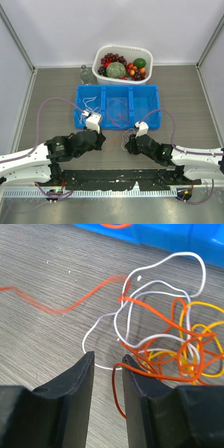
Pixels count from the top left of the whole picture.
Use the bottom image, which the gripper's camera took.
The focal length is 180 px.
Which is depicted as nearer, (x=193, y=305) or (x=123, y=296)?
(x=193, y=305)

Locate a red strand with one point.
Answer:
(55,311)

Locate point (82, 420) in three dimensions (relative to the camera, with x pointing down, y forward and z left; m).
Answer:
(0.041, 0.089, 0.014)

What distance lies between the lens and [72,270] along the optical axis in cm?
20.1

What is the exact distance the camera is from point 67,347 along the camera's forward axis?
200 mm

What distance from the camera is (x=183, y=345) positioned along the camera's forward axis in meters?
0.154

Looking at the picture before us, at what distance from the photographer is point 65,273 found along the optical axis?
20.4 cm

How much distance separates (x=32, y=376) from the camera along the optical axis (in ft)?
0.710

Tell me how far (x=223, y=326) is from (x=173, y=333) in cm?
3.9

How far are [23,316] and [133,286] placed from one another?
0.141 metres

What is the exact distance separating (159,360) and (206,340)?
42 mm

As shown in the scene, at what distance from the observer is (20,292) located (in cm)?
22.7

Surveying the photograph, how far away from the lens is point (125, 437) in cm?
17.5

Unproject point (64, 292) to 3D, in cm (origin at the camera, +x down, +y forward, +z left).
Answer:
(-4.9, 20.4, 5.4)

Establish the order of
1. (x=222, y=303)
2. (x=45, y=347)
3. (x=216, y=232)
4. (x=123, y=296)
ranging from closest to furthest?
1. (x=216, y=232)
2. (x=222, y=303)
3. (x=123, y=296)
4. (x=45, y=347)

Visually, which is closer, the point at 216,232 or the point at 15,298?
the point at 216,232

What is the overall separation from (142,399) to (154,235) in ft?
0.374

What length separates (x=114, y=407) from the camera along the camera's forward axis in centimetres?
17.9
